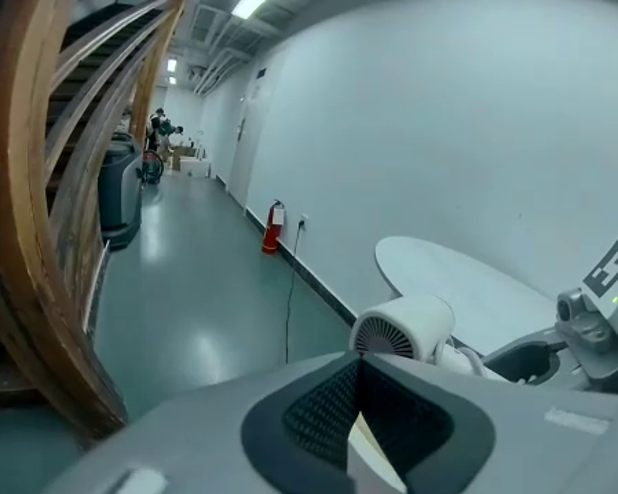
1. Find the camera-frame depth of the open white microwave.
This photo doesn't show any open white microwave.
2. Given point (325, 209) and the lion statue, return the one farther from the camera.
I can't find the lion statue in this picture.
